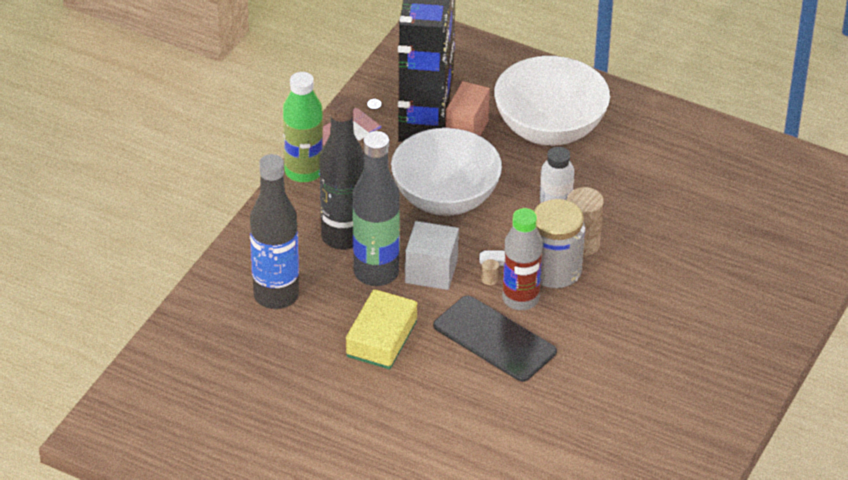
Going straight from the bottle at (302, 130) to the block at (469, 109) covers 0.24 m.
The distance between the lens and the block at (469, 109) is 3.67 m.
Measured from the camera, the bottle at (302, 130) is 3.59 m away.
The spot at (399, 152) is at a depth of 3.62 m.
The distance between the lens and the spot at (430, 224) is 3.51 m.
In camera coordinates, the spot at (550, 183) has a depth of 3.57 m.
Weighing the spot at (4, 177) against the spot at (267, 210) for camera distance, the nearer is the spot at (267, 210).
